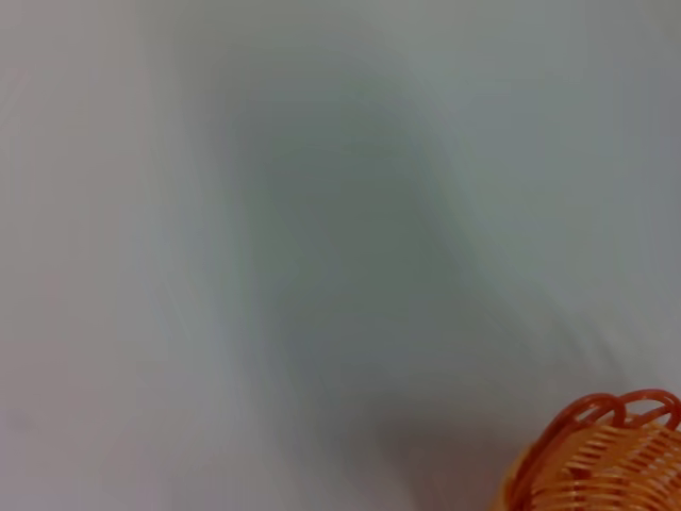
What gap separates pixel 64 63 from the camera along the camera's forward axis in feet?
0.819

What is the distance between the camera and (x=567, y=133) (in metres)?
0.337

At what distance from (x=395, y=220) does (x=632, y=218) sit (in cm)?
13.6

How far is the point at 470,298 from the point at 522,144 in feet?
0.305

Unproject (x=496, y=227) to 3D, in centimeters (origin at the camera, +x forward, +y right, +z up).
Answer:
(29.6, 7.4, 1.4)

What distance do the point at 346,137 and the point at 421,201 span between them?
43 millimetres

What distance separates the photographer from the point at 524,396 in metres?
0.268

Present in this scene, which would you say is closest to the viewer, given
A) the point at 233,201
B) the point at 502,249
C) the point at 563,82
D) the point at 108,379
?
the point at 108,379

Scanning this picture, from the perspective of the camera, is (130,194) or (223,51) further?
(223,51)

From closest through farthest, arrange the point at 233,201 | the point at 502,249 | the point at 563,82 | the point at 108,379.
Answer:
the point at 108,379
the point at 233,201
the point at 502,249
the point at 563,82

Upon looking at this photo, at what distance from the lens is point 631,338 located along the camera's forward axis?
302mm

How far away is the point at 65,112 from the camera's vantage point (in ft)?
0.796

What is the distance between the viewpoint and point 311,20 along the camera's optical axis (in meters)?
0.301

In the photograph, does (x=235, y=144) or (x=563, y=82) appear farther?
(x=563, y=82)

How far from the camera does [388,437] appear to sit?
0.788ft

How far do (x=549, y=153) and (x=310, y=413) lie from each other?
18.4 cm

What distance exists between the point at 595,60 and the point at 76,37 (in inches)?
10.72

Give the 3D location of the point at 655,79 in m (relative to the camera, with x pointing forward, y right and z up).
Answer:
(0.381, 0.188, 0.105)

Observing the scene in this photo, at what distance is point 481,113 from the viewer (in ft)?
1.048

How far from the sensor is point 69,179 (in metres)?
0.234

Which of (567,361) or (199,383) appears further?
(567,361)

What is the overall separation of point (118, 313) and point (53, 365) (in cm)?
2.6

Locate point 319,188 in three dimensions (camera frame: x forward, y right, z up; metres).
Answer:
(0.269, -0.006, 0.029)
